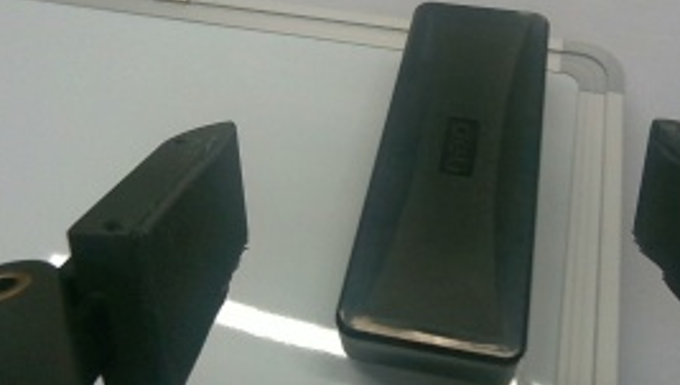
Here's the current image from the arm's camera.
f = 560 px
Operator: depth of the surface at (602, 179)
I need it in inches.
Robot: From where the picture was taken, the surface at (602, 179) is about 7.4 in away.
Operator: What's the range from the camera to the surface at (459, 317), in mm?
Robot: Measured from the camera, the surface at (459, 317) is 144 mm away.
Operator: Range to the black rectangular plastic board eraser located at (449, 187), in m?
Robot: From the lens, the black rectangular plastic board eraser located at (449, 187) is about 0.164 m away.
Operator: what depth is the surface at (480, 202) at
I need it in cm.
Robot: Seen from the camera, the surface at (480, 202) lies at a depth of 16.0 cm.
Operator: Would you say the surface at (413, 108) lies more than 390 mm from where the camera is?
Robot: no
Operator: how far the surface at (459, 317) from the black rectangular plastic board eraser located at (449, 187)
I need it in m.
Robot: The Euclidean distance from the surface at (459, 317) to the black rectangular plastic board eraser located at (449, 187) measures 0.039 m.
